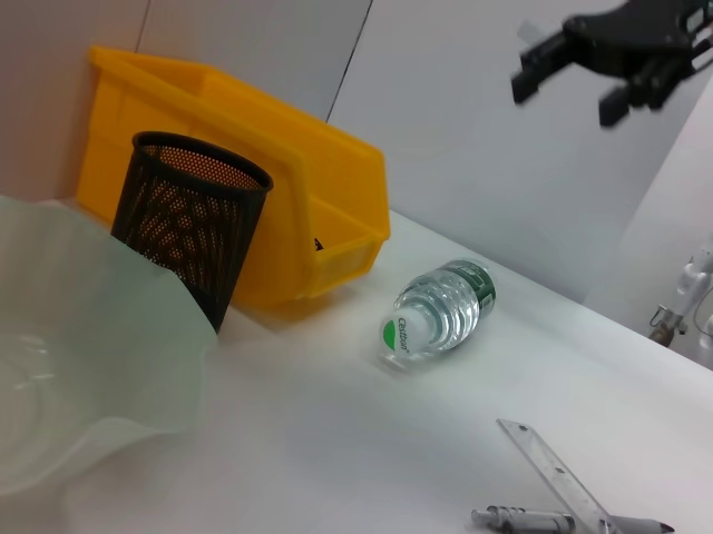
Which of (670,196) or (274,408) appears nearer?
(274,408)

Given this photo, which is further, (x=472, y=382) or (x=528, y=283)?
(x=528, y=283)

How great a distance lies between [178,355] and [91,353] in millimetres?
68

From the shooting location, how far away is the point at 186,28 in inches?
22.23

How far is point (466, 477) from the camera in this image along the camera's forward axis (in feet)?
1.287

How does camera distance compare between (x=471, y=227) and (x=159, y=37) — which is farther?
(x=471, y=227)

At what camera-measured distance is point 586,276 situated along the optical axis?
84.0 cm

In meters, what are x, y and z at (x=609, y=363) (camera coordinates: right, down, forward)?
(0.258, 0.093, 0.676)

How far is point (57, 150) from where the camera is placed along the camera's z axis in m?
0.499

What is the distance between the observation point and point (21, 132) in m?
0.462

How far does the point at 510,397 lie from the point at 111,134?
354 mm

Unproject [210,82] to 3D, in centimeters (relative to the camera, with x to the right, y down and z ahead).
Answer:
(-12.0, -16.2, 59.1)

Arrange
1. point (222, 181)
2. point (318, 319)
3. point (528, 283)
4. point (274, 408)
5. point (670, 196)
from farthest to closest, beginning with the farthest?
point (670, 196) > point (528, 283) > point (318, 319) > point (222, 181) > point (274, 408)

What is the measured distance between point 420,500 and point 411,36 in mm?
636

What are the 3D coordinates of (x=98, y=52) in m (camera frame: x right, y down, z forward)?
(-0.174, -0.151, 0.477)

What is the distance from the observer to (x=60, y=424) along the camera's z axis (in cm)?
30.5

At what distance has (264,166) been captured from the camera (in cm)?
43.8

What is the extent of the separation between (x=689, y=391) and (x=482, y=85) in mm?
416

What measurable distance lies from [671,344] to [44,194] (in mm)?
2202

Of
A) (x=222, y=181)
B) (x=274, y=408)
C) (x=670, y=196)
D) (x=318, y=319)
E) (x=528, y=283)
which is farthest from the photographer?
(x=670, y=196)

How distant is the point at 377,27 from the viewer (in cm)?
85.1

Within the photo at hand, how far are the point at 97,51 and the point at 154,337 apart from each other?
0.250 meters

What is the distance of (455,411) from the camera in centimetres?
46.1
